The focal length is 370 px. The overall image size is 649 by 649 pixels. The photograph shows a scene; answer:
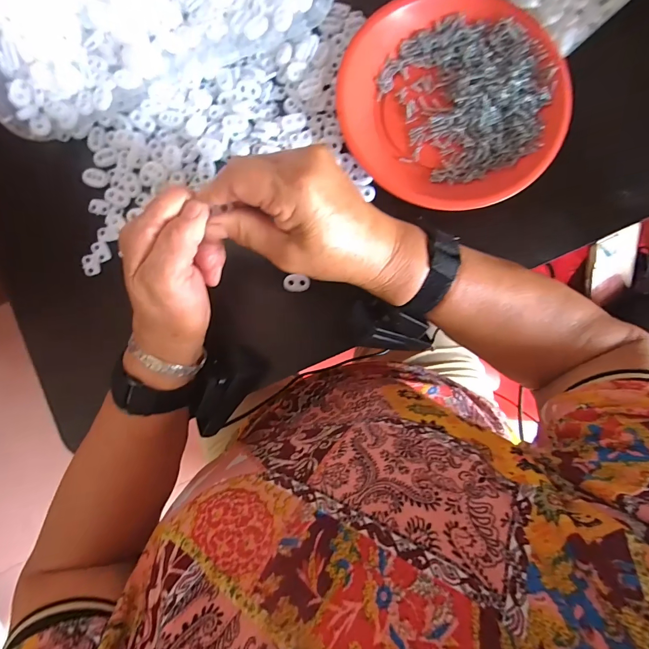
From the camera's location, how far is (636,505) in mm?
185

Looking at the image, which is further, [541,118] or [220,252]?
[541,118]

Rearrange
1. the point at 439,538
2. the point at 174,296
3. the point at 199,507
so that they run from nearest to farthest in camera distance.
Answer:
the point at 439,538
the point at 174,296
the point at 199,507

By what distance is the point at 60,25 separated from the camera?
0.985 feet

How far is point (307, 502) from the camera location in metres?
0.231

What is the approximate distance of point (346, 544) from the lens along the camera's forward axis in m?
0.206

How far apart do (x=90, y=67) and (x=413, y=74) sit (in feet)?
0.950

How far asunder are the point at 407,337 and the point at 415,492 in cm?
11.3

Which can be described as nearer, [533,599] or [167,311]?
[533,599]

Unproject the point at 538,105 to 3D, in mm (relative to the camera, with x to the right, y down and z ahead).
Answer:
(184, -190, 319)

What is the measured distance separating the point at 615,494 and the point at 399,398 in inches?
5.53

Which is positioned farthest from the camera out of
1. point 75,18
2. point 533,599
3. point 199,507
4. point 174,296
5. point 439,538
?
point 75,18

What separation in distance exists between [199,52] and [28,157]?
19.1 cm

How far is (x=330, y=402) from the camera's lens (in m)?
0.369

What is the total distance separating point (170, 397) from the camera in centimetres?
26.4

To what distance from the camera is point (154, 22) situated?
0.313 metres

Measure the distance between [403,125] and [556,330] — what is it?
0.221 metres

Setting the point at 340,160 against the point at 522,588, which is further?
the point at 340,160

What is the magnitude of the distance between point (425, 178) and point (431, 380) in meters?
0.218

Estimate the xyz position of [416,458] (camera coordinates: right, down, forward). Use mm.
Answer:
(56, 81, 232)

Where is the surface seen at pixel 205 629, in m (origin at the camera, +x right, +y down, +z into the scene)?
(-0.059, 0.150, 0.186)

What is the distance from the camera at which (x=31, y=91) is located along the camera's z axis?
0.291m

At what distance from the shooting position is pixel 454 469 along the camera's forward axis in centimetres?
22.2
